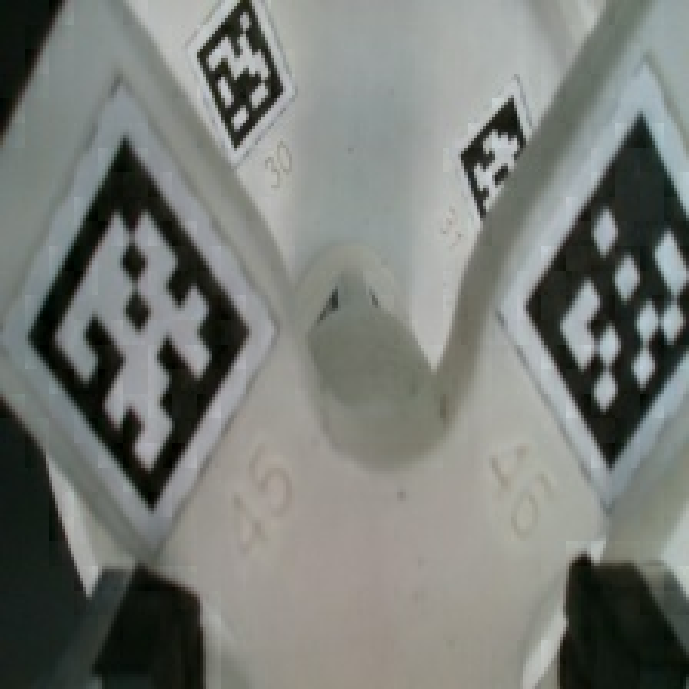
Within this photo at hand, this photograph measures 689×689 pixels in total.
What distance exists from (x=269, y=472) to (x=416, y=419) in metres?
0.021

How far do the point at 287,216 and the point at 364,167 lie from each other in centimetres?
2.8

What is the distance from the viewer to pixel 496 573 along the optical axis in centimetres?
6.6

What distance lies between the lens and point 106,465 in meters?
0.061

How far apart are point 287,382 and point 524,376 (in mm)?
30

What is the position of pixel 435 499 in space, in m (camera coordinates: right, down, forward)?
(0.011, 0.012, 0.064)

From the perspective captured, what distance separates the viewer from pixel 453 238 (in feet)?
0.554

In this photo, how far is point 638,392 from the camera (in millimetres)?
64

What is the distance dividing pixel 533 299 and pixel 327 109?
113 mm

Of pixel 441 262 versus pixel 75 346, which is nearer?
pixel 75 346

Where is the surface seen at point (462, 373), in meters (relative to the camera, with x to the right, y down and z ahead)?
(0.015, 0.003, 0.064)

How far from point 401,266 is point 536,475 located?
0.106 m

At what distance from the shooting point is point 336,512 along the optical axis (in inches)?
2.50

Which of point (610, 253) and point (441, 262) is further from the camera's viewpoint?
point (441, 262)

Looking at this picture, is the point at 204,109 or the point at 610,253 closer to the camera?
the point at 610,253

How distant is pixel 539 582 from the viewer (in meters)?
0.067

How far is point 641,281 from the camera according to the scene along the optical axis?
6.2 centimetres

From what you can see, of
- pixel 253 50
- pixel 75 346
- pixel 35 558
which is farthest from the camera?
pixel 35 558

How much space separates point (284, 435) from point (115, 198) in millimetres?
25

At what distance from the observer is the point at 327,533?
64 mm

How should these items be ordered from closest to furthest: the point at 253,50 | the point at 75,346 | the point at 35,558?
the point at 75,346 → the point at 253,50 → the point at 35,558

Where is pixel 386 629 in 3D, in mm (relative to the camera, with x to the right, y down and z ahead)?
(5, 22, 66)

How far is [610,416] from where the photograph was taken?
0.209 ft
